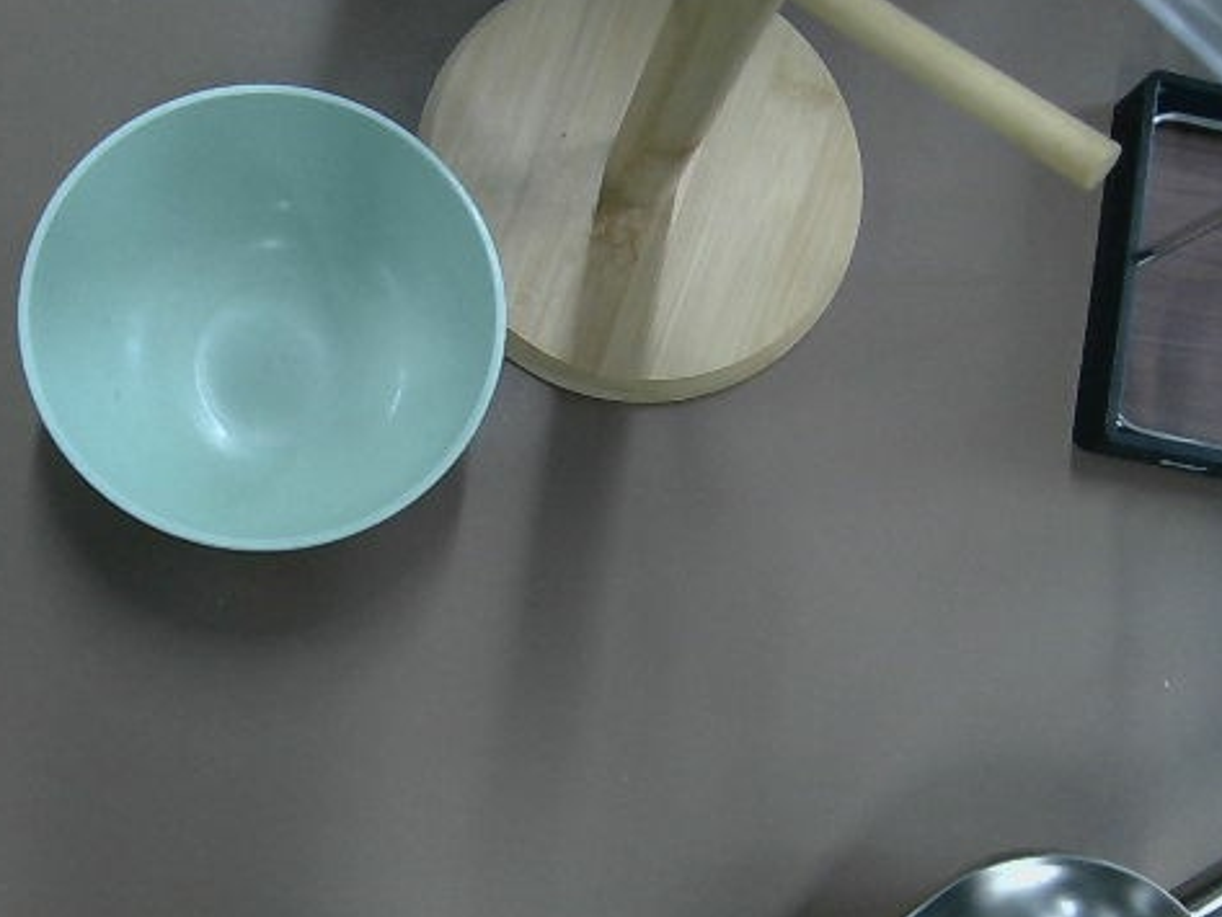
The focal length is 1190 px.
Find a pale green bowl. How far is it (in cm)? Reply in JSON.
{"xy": [264, 316], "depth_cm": 38.5}
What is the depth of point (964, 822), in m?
0.389
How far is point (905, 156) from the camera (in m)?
0.418
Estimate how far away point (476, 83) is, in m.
0.398
